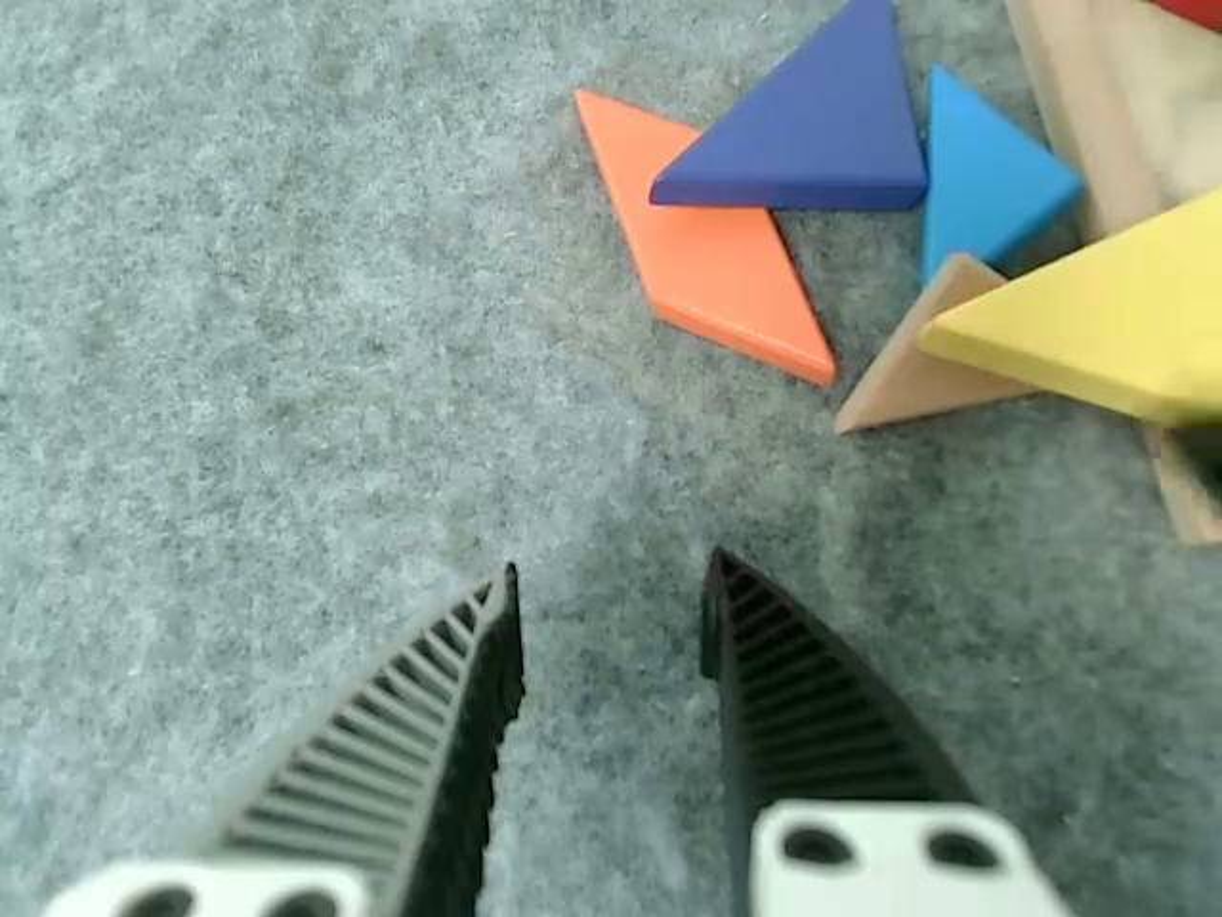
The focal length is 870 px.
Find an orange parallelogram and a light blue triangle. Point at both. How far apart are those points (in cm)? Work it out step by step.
Orange parallelogram: pixel (707, 268), depth ≈ 14.4 cm
Light blue triangle: pixel (984, 182), depth ≈ 13.8 cm
Gap across the image ≈ 4.5 cm
Depth gap = 14.4 − 13.8 = 0.6 cm
Distance = √(gap across the image² + depth gap²) = √(4.5² + 0.6²) = 4.5 cm
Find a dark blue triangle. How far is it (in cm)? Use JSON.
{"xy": [812, 134], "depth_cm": 14.2}
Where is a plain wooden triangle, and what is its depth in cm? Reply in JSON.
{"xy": [917, 365], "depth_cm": 13.2}
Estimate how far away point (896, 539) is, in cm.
13.6
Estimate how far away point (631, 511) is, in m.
0.142
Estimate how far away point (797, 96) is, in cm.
14.2
